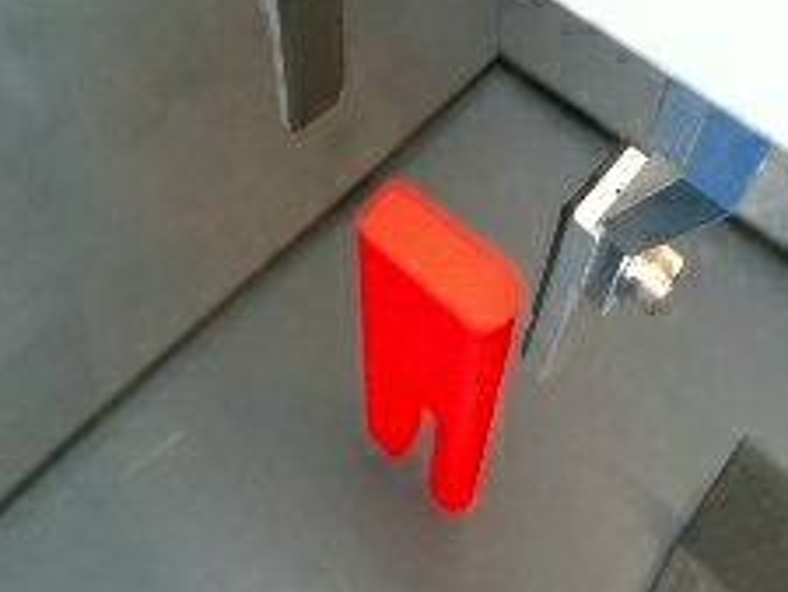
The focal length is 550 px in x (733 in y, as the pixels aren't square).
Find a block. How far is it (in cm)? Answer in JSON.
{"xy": [439, 306], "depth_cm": 16.0}
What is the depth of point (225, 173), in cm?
27.2
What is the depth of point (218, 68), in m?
0.268
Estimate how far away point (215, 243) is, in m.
0.271
